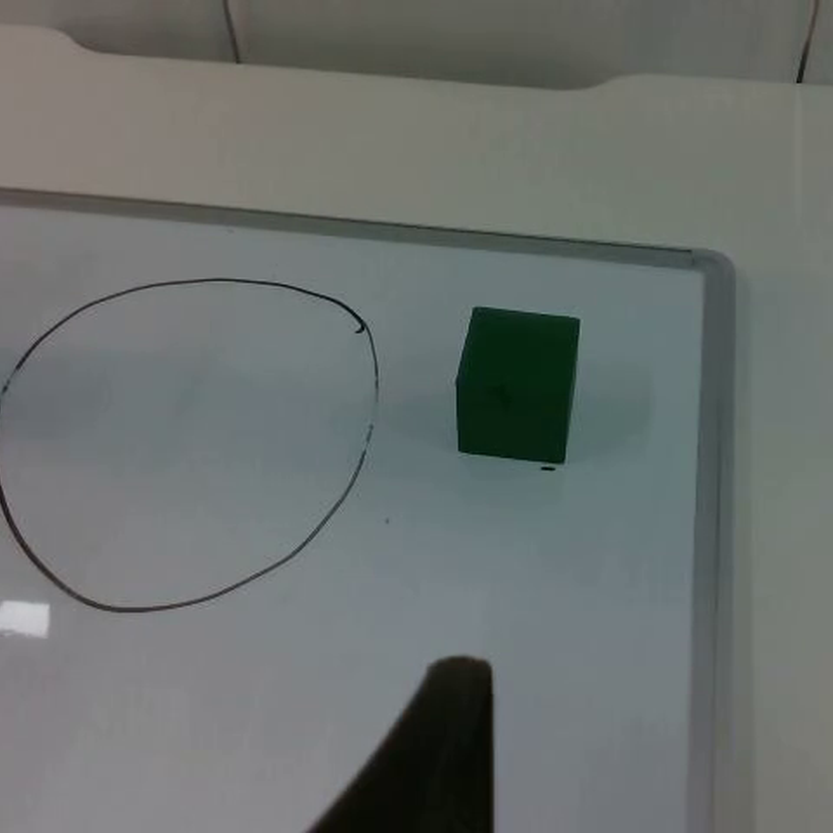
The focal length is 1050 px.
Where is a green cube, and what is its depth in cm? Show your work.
Position in the image: (516, 382)
Edge pixels: (507, 457), (523, 311)
Apparent size = √((523 − 507)² + (457 − 311)²) = 147 px
True size ≈ 6.6 cm
Depth = focal length × true size / apparent size = 1050 × 6.6 / 147 = 47.1 cm
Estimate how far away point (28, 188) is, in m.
0.624
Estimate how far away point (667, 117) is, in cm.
67.6
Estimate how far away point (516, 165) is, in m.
0.641
